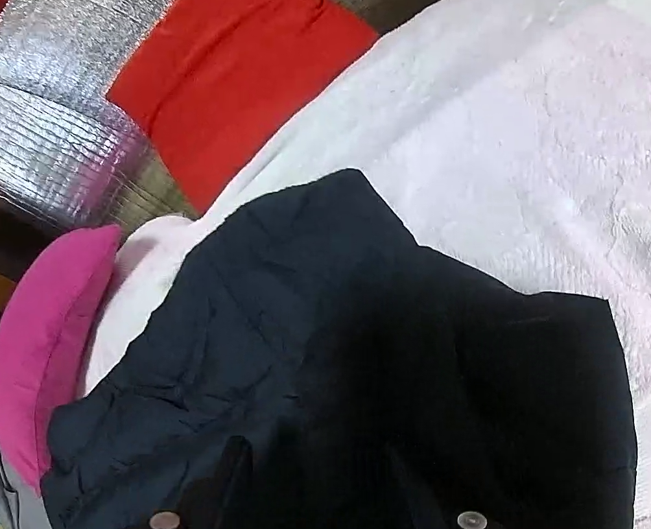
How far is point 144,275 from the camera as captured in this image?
486 millimetres

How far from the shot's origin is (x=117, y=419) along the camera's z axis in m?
0.214

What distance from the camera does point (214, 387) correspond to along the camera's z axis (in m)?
0.189

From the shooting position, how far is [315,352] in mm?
156

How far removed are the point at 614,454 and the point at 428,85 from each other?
0.926 feet

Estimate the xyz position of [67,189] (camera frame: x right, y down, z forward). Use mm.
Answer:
(-604, -208, 797)

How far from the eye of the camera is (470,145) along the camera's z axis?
0.217 metres

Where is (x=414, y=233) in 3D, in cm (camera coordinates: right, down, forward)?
(4.8, -1.8, 21.3)

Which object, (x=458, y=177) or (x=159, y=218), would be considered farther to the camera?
(x=159, y=218)

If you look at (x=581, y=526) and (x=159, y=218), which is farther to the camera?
(x=159, y=218)

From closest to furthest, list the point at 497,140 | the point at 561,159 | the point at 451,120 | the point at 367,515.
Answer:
the point at 367,515
the point at 561,159
the point at 497,140
the point at 451,120

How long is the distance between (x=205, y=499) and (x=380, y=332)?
90 mm

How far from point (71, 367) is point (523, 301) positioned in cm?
53.6

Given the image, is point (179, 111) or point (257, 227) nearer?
point (257, 227)

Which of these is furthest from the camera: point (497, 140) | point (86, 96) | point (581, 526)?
point (86, 96)

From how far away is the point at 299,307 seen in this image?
0.558 ft

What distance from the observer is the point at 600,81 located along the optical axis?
169 millimetres

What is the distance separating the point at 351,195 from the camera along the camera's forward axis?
7.27 inches

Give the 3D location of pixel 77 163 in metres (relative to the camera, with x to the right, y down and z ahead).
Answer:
(-0.555, -0.258, 0.767)

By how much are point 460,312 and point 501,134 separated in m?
0.126

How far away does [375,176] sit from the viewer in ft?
0.871

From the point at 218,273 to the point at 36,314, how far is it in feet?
1.280

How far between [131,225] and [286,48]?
2.019 feet
